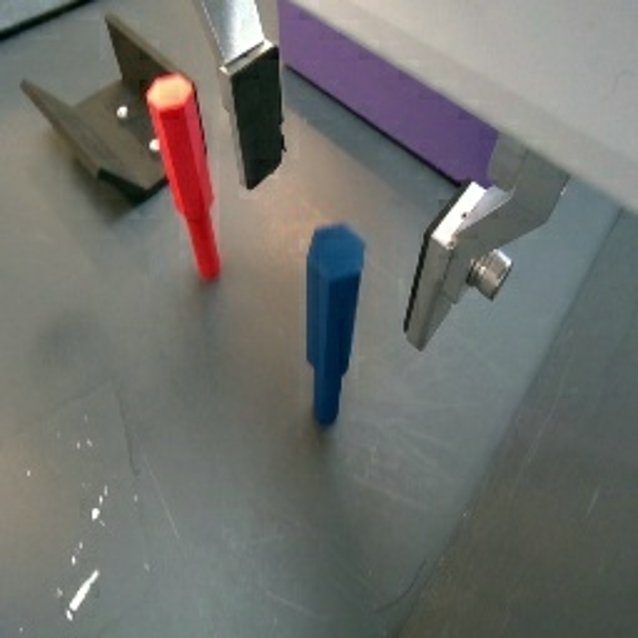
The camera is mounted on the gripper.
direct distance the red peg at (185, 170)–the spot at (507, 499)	8 inches
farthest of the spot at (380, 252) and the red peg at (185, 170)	The spot at (380, 252)
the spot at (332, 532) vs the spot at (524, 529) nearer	The spot at (524, 529)
